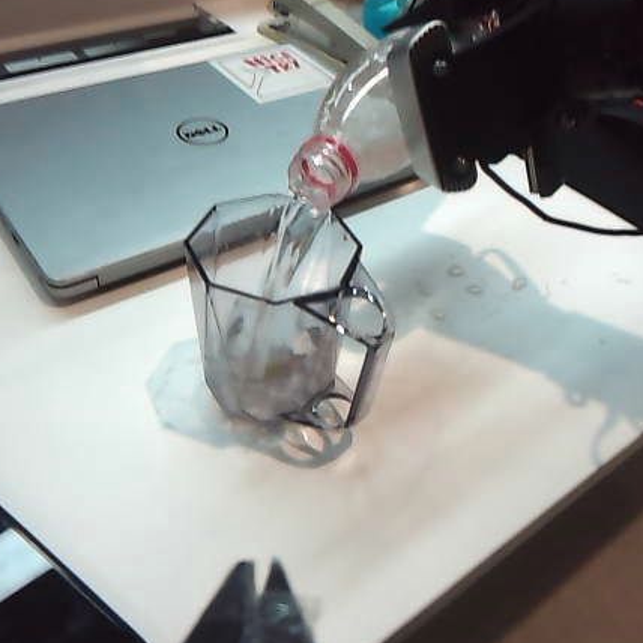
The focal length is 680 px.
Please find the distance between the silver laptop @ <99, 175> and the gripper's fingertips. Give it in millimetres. About 437 millimetres straight-line.
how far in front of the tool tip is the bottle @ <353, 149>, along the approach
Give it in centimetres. About 25.9 centimetres.
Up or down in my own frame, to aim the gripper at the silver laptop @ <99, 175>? Move the gripper down.
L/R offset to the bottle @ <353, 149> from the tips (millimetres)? 20 millimetres right, roughly.
